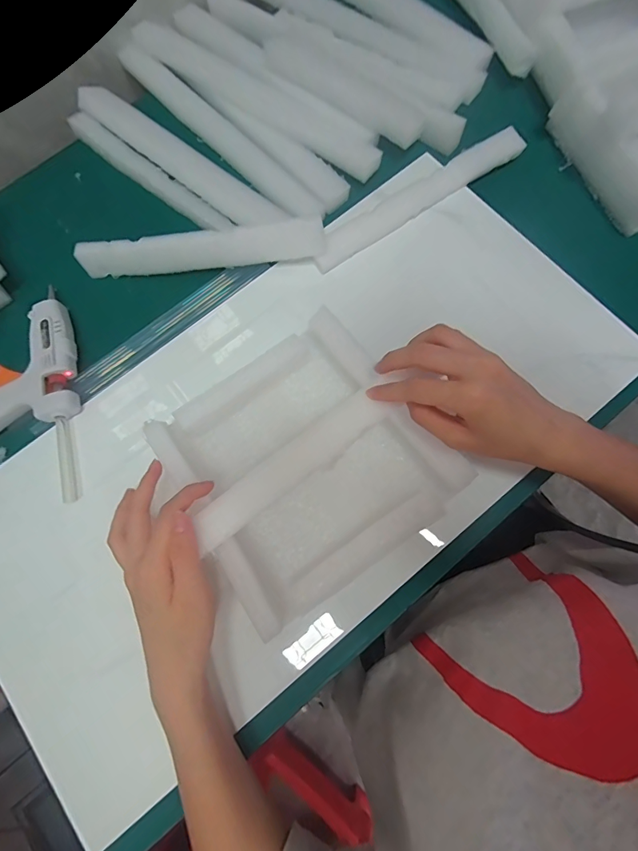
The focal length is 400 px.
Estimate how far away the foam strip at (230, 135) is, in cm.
43.3
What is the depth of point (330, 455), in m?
0.288
